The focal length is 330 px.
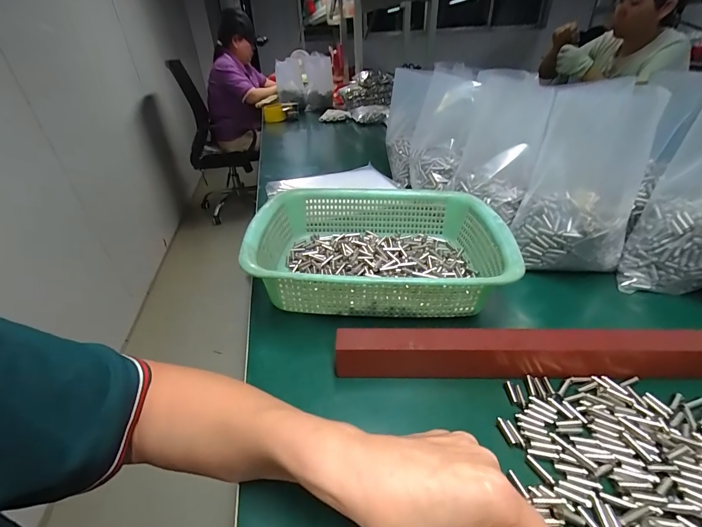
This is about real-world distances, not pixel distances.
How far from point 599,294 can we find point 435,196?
26.0 centimetres

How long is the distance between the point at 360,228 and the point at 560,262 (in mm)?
273

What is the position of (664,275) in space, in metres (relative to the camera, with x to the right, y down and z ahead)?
(0.371, 0.014, 0.395)

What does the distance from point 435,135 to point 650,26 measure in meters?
1.028

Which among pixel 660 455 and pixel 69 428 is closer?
pixel 69 428

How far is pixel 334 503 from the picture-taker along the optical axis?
0.582 feet

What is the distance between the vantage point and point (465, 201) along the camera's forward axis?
46.7cm

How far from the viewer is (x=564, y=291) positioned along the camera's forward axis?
465mm

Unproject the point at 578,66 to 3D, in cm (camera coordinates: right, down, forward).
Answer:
(74.9, -64.8, 109.7)

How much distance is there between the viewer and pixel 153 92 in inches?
77.00

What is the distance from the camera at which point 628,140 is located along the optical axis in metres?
0.392

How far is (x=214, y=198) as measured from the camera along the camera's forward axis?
2.488m

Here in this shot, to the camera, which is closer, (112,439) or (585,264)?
(112,439)

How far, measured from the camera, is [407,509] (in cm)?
16.8

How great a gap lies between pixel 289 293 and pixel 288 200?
180 mm

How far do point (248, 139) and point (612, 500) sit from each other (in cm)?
226.7

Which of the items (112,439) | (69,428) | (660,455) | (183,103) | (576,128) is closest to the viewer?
(69,428)

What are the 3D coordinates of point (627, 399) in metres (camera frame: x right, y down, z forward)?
(0.231, 0.113, 0.279)

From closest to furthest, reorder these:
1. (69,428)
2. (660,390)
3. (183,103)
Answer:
(69,428)
(660,390)
(183,103)

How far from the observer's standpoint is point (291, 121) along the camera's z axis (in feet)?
4.598

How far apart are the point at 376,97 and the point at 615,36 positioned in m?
0.835

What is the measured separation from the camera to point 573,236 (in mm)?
398

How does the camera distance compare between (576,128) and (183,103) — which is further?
(183,103)
